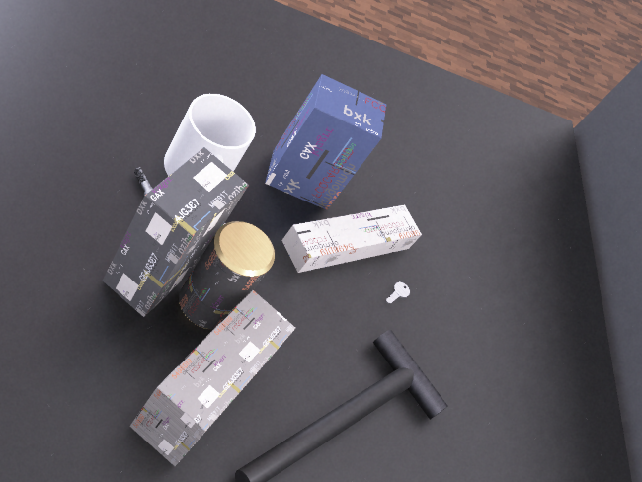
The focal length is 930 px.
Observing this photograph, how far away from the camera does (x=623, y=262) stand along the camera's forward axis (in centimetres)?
134.9

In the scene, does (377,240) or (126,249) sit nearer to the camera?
(126,249)

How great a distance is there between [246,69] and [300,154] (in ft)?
0.71

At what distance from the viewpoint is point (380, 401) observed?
3.404ft

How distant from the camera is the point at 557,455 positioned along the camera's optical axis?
3.728 ft

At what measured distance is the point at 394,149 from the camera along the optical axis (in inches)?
51.95

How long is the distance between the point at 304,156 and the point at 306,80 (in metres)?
0.23

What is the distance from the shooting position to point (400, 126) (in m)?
1.35

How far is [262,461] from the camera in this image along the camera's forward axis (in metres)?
0.93

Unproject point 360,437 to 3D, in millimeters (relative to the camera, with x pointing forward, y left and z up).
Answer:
(1026, -43, -216)

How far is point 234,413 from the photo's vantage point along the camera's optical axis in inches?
38.33

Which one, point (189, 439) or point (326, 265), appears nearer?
point (189, 439)

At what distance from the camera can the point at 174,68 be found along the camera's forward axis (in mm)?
1217

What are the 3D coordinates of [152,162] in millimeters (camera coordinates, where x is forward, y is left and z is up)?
(1113, 203, 95)

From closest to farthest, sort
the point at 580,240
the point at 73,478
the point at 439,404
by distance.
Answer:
the point at 73,478 → the point at 439,404 → the point at 580,240

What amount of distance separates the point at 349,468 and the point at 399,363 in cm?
14.4

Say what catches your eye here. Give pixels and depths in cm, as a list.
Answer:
- hammer (348,414): 100.4 cm
- key (398,292): 116.6 cm
- box (350,237): 113.7 cm
- mug (216,126): 113.1 cm

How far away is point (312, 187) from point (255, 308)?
0.27 metres
